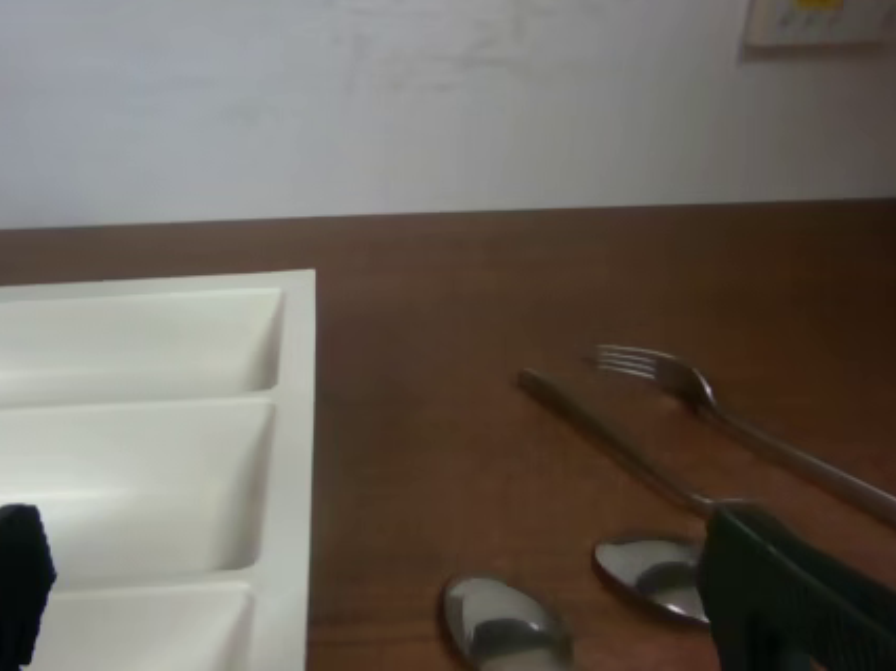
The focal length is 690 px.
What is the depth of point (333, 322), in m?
0.465
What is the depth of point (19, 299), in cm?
40.1
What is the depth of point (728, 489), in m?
0.325
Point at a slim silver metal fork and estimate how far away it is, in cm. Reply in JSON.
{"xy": [636, 362], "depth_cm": 41.2}
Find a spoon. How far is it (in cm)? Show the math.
Location: (510, 636)
Endpoints: (446, 623), (562, 623)
Size in the image = 562 - 446 = 116 px
Real size: about 4.6 cm
Distance from the camera = focal length * real size / size in the image = 690 * 4.6 / 116 = 27.4 cm
